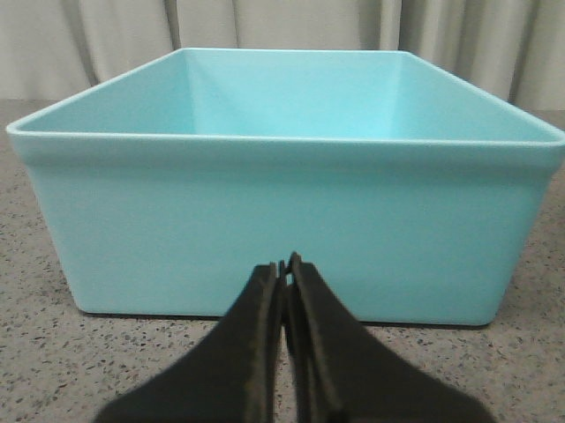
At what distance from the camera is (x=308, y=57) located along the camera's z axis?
46.0 centimetres

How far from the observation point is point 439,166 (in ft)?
0.582

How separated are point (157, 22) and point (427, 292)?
56.2 cm

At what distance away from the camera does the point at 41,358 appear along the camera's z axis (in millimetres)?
204

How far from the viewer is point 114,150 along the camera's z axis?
18.0 centimetres

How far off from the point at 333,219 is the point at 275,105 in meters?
0.309

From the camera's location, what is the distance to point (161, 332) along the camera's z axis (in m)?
0.219

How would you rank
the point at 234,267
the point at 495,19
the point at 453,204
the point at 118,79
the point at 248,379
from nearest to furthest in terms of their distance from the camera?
the point at 248,379, the point at 453,204, the point at 234,267, the point at 118,79, the point at 495,19

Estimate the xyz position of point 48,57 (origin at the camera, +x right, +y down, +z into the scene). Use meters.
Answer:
(-0.353, -0.202, 0.657)

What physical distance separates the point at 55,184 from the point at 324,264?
0.125m

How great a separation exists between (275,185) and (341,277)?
0.058 meters

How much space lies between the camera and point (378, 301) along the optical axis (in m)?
0.214

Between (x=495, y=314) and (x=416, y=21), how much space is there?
53.7cm

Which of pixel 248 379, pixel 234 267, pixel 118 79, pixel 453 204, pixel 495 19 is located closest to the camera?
pixel 248 379

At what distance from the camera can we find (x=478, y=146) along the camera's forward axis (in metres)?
0.172

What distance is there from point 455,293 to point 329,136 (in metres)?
0.305

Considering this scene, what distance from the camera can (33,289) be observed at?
0.251m

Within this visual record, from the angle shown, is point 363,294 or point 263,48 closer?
point 363,294

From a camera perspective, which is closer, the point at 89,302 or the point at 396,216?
the point at 396,216

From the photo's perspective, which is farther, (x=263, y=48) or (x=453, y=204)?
(x=263, y=48)

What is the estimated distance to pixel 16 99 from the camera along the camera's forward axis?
27.14 inches

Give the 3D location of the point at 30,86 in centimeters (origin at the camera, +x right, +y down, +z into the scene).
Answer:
(-39.6, -16.5, 68.4)

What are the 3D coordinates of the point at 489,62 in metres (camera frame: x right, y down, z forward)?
(0.307, -0.193, 0.649)
